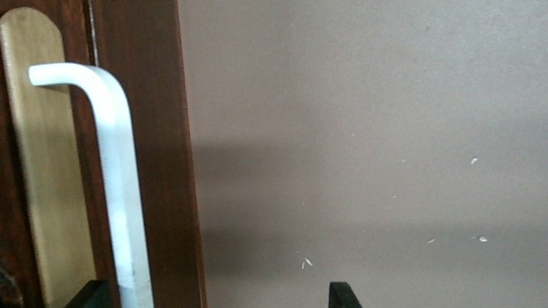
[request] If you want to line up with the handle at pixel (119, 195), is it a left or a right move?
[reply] Left
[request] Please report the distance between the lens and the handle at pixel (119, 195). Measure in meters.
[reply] 0.136 meters
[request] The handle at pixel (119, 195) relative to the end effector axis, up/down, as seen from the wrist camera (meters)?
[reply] Up: 0.052 meters
